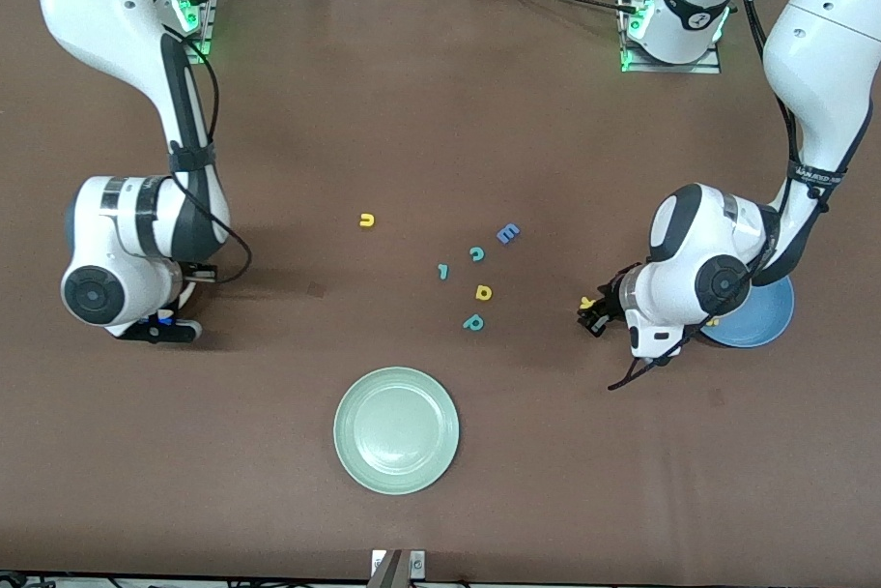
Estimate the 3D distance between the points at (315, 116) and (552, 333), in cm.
60.8
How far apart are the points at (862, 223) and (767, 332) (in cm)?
29.8
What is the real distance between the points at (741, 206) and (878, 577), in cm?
65.1
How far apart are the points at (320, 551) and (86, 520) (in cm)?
36.9
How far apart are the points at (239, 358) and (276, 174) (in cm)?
35.3
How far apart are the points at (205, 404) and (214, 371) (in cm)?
5.5
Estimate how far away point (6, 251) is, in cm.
113.3
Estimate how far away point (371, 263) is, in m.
1.125
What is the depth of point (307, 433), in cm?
102.8
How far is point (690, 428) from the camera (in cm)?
102.9
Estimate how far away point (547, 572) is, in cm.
96.3
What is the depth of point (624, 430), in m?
1.028
